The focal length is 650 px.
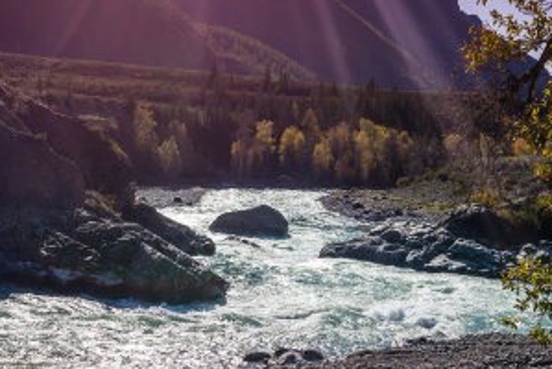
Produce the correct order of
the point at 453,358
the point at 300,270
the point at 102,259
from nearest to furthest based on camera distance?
the point at 453,358 → the point at 102,259 → the point at 300,270

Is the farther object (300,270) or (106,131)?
(106,131)

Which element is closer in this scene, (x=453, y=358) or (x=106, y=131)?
(x=453, y=358)

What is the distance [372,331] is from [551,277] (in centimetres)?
1956

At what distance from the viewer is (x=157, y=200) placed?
7324 centimetres

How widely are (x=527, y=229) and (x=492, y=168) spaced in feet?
151

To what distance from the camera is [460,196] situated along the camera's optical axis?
79.2 meters

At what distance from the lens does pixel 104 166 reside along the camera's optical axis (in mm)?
45518

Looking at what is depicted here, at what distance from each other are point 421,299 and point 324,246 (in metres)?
14.2

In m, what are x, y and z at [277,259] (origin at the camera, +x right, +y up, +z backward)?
(0.00, -4.95, -43.06)

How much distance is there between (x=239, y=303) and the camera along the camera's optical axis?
105ft

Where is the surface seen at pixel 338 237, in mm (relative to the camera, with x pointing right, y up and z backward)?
(4956, -4389, -54778)

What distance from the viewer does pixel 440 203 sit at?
76509 mm

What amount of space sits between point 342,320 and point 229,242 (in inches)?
771

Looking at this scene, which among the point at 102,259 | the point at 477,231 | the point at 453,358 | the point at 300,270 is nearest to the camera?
the point at 453,358

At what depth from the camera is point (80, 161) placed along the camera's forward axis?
146ft

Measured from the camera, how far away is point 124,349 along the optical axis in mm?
23697

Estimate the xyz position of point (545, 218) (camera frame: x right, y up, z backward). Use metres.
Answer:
(19.90, -2.66, -52.51)

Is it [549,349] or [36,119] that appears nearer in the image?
[549,349]

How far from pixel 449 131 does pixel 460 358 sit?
14.7 meters

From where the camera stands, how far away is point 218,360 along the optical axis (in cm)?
2301

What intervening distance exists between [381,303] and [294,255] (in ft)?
42.6

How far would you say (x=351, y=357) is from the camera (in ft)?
77.8
